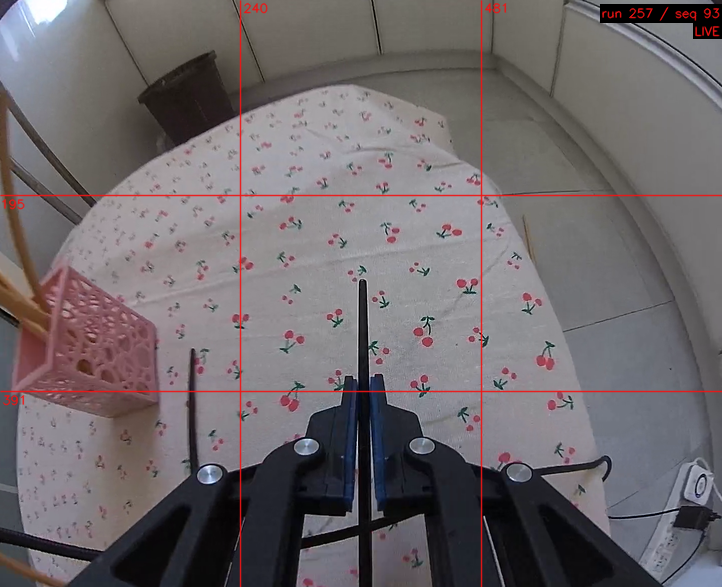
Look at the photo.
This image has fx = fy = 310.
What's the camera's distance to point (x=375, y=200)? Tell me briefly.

Around 23 centimetres.

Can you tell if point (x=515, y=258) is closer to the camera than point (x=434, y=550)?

no

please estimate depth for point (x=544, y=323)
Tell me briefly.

That's 17 centimetres.

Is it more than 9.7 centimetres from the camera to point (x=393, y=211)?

yes

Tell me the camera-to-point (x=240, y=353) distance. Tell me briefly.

About 19 centimetres.

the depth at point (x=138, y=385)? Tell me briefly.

Depth: 17 centimetres.

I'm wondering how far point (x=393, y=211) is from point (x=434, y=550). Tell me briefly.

I'd say 21 centimetres.

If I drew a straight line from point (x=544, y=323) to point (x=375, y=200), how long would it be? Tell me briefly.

Close to 15 centimetres.

